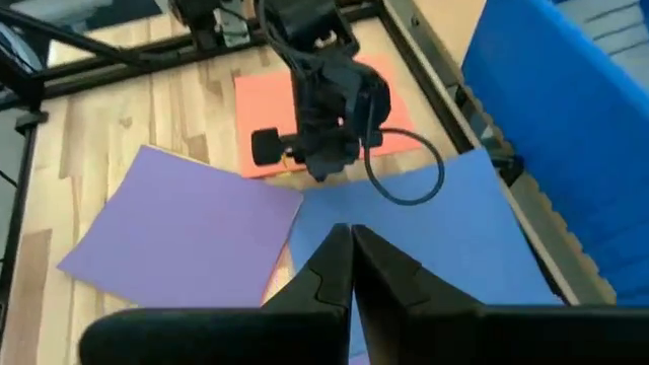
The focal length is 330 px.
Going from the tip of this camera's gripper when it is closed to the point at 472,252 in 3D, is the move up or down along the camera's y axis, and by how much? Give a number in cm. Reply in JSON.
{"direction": "down", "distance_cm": 8.0}

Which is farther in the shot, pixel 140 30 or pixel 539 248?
pixel 140 30

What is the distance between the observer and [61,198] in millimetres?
550

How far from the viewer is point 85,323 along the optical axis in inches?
17.92

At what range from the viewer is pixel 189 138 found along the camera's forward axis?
596 mm

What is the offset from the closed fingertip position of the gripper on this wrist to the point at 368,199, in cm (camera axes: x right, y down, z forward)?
(6.2, 0.6, 41.0)

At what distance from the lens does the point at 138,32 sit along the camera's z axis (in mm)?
739

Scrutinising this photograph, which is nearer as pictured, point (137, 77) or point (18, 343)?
point (18, 343)

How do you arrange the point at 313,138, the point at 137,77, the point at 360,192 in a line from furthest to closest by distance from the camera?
the point at 137,77 → the point at 360,192 → the point at 313,138

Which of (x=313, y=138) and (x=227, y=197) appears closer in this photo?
(x=313, y=138)

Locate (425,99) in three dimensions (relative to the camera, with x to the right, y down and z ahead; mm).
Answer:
(189, -154, 604)

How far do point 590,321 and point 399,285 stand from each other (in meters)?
0.03

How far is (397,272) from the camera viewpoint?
0.233ft

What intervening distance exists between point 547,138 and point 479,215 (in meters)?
0.14

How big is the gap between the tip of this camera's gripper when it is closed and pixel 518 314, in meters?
0.07

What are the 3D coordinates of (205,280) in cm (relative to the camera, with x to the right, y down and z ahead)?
(-16.8, 13.9, 47.4)

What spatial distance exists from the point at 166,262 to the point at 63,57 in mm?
551

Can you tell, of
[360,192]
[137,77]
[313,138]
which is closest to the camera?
[313,138]

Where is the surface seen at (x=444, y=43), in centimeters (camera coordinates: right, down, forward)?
(23.7, -27.3, 63.6)

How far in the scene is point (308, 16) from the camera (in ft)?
1.11

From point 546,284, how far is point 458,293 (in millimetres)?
482

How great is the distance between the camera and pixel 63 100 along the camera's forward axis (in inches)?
25.73

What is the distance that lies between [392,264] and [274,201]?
1.517 feet

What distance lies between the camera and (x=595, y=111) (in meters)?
0.34

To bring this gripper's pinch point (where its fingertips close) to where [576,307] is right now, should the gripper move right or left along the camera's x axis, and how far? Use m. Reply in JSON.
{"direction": "right", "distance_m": 0.018}

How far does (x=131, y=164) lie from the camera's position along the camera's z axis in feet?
1.89

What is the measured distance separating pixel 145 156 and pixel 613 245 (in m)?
0.69
